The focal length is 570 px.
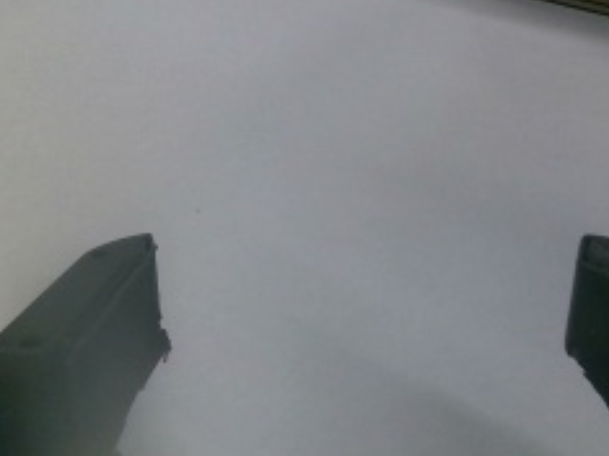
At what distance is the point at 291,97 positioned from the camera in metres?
0.224

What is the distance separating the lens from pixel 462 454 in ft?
0.427

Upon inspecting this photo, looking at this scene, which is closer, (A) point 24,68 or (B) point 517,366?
(B) point 517,366

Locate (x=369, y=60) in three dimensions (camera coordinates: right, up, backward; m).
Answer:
(0.027, 0.068, -0.230)

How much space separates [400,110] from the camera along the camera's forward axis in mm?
208

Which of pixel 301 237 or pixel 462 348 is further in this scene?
pixel 301 237

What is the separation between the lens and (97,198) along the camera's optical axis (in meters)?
0.207

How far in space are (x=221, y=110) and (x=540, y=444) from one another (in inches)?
6.44

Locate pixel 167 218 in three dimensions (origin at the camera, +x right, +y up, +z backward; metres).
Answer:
(-0.047, 0.003, -0.194)

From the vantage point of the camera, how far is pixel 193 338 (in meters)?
0.163

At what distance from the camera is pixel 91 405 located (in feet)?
0.231

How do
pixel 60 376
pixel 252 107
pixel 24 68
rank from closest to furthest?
1. pixel 60 376
2. pixel 252 107
3. pixel 24 68

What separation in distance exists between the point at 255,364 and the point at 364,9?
175mm

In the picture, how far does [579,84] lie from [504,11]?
55 millimetres

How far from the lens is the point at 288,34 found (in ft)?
0.827

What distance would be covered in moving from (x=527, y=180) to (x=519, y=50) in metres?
0.069

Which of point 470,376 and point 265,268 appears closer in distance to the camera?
point 470,376

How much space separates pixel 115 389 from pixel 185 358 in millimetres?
83

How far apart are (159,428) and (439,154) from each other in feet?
0.402

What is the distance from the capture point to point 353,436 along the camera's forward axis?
5.39 inches

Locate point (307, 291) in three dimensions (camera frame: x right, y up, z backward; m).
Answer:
(0.001, -0.019, -0.166)

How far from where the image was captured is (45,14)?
1.005 ft

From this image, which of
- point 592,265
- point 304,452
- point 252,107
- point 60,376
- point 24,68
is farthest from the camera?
point 24,68
